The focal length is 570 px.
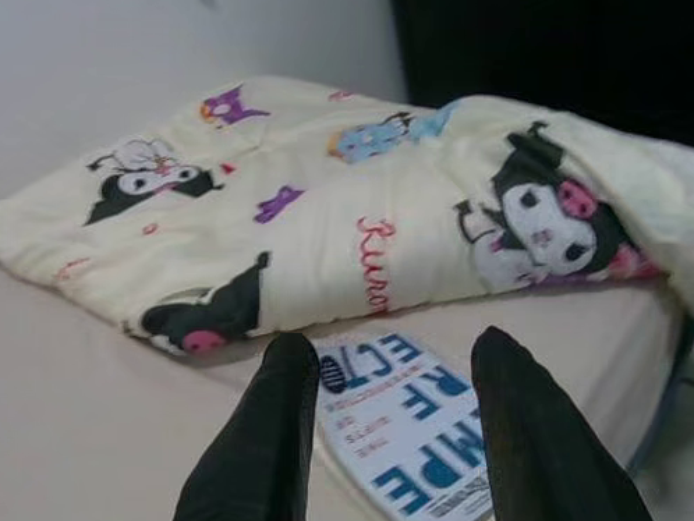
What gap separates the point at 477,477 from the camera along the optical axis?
1.418 ft

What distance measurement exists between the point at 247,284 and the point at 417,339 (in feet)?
0.60

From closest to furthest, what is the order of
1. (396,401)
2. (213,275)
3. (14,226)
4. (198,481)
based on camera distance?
1. (198,481)
2. (396,401)
3. (213,275)
4. (14,226)

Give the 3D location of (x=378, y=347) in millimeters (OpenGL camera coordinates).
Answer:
(31, -86, -563)

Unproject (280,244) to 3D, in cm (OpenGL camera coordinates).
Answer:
(-6.8, 1.6, -59.2)

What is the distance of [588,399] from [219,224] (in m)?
0.49

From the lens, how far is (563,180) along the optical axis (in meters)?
0.56

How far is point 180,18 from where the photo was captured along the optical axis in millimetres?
1020

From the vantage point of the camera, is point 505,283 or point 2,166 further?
point 2,166

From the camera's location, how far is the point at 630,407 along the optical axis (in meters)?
0.55

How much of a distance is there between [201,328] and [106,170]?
1.456ft

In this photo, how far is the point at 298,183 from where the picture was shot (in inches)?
31.55

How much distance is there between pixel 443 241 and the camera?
22.23 inches

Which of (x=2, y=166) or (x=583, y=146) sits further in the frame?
(x=2, y=166)

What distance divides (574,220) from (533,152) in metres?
0.08

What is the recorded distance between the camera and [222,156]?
0.92 m

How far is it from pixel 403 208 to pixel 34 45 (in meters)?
0.67

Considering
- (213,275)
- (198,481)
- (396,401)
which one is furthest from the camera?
(213,275)

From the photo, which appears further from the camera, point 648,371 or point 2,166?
point 2,166

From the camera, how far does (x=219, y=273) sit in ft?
2.09

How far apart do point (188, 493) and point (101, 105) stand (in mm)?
1014

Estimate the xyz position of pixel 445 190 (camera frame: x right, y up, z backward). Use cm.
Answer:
(10.2, 7.3, -58.9)

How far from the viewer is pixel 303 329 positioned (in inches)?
24.50
